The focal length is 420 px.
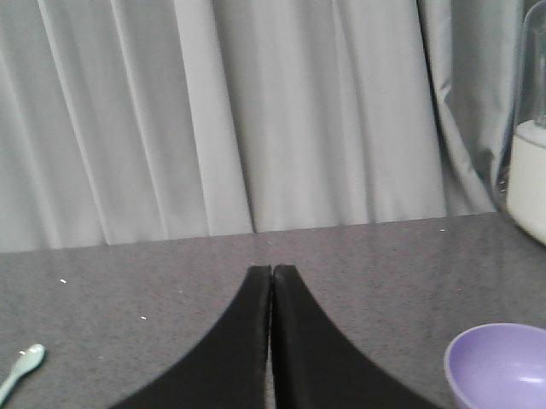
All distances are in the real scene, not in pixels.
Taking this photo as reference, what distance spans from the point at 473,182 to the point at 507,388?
0.436 metres

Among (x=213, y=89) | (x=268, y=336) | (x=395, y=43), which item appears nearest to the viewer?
(x=268, y=336)

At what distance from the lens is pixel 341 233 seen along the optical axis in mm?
791

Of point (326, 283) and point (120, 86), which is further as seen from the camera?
point (120, 86)

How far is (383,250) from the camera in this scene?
0.709 meters

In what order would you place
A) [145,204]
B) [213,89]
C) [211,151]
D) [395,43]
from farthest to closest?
[145,204], [211,151], [213,89], [395,43]

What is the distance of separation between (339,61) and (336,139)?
0.451 feet

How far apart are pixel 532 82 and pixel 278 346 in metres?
0.760

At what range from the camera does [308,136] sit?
78.2 centimetres

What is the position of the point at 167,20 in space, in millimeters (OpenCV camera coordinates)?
(-182, -300, 740)

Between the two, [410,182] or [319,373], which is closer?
[319,373]

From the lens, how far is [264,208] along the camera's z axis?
2.781 ft

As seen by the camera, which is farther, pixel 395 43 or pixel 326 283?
pixel 395 43

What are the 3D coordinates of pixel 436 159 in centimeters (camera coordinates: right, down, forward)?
(29.4, -5.6, 75.6)

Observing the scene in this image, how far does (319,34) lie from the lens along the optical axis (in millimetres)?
718

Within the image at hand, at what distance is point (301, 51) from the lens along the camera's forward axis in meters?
0.730

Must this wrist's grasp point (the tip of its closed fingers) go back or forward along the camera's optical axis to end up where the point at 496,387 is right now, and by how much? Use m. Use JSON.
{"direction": "forward", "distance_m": 0.295}

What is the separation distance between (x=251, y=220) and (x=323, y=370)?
30.85 inches

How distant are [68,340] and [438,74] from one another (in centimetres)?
70.8

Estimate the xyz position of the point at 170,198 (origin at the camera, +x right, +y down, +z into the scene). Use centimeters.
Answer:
(-20.5, 1.6, 84.9)

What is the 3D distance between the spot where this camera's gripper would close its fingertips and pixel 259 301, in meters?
0.027

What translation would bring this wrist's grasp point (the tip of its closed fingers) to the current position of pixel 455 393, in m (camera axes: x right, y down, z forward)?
(0.161, 0.148, 0.252)

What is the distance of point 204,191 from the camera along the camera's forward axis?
0.832m

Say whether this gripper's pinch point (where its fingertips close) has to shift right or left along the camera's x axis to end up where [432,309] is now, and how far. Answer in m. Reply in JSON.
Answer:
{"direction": "right", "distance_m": 0.210}

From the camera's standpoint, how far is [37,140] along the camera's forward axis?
2.734 ft

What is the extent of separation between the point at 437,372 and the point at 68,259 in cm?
71.6

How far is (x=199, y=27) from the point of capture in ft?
2.345
